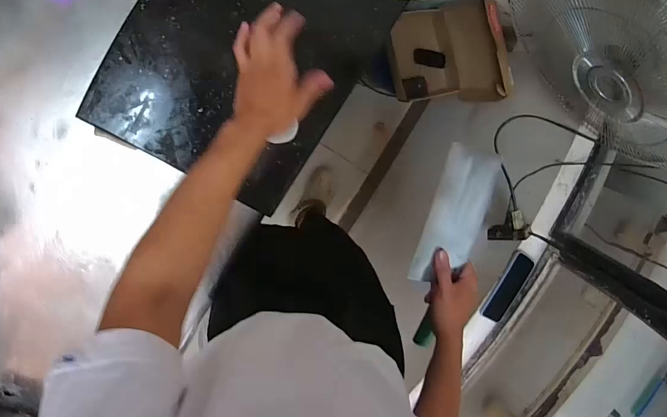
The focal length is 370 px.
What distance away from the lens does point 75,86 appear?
389 mm

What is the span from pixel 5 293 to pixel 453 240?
72.1cm

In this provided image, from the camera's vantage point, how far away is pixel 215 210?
0.35m

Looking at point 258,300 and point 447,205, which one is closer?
point 447,205

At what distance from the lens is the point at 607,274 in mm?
596

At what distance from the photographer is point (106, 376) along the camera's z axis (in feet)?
0.65

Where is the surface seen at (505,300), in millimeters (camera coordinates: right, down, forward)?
(406, 201, 778)

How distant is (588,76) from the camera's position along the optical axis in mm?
513

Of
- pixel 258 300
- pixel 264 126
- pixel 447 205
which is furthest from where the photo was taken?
pixel 258 300

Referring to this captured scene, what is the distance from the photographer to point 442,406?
0.46m

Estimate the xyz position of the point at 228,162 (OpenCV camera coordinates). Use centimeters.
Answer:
(-10.7, -4.9, 37.2)

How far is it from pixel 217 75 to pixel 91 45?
0.18 metres

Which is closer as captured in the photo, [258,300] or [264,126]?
[264,126]

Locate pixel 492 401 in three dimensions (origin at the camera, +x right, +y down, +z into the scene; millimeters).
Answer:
(461, 510, 858)

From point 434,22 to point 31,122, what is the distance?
1.10 meters

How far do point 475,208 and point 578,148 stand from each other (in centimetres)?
49.8

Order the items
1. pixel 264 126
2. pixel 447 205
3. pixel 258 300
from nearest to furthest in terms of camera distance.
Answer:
pixel 264 126
pixel 447 205
pixel 258 300

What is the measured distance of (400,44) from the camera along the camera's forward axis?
1.09m

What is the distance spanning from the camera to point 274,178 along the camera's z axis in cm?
49.5

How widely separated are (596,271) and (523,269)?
18.7cm

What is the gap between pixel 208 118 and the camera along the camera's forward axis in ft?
1.46

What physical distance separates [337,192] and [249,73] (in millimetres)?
1021
